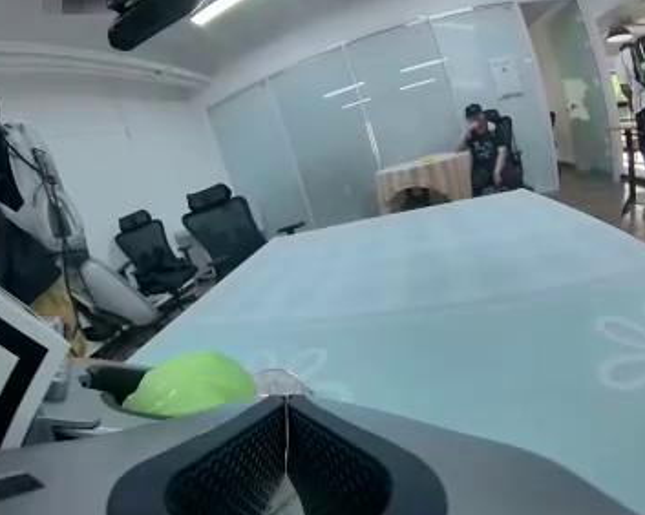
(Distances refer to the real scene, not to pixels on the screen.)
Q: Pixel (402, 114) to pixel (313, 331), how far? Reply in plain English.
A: 3.33 m or so.
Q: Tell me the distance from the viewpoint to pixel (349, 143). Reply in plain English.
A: 3.29 m.
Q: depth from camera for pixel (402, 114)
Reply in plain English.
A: Around 3.02 m.
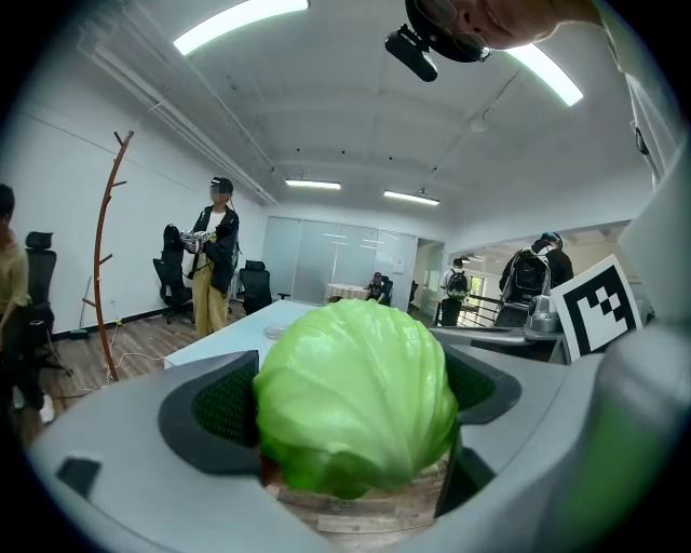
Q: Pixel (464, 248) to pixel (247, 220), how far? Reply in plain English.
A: 5.46 m or so.
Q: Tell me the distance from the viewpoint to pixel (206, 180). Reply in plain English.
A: 2.17 m.
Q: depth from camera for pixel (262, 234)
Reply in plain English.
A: Around 4.29 m.
